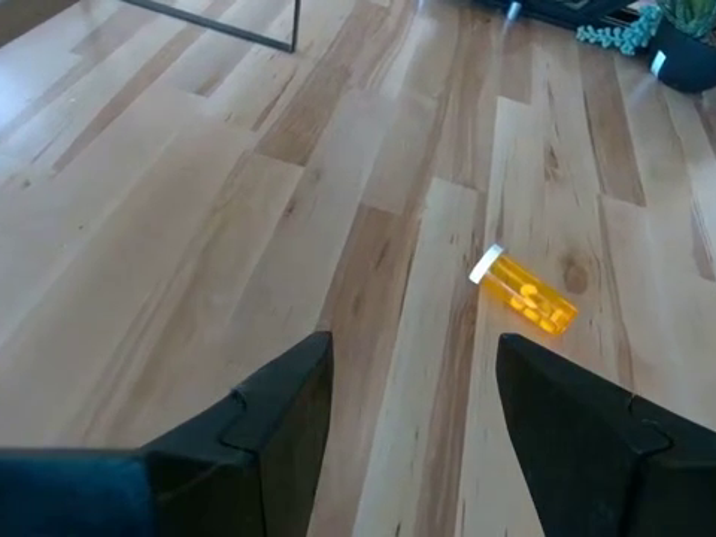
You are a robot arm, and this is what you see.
Prompt: If I'm looking through this camera, how far away is the surface at (237, 433)? Report lengths in mm. A rough figure will do. Answer in JSON.
Response: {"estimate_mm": 63}

Prompt: From where this photo was taken, how far away is the surface at (102, 72)? Report lengths in mm. A rough figure will do. Answer in JSON.
Response: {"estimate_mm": 373}

Prompt: Next, the distance between the surface at (203, 375) and the surface at (172, 366). Report lengths in mm. A rough figure will do. Answer in JSON.
Response: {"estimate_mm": 16}

Prompt: How far are the surface at (640, 187) and the surface at (661, 260) from each other? Report lengths in mm. A rough figure will do. Answer in JSON.
Response: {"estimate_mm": 83}

Prompt: Is the surface at (203, 375) at a shallower depth than the surface at (679, 54)? Answer in JSON.
Response: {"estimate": true}

Prompt: If you measured from the camera, would the surface at (172, 366) or the surface at (640, 187) be closer? Answer in JSON.
Response: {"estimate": "surface at (172, 366)"}

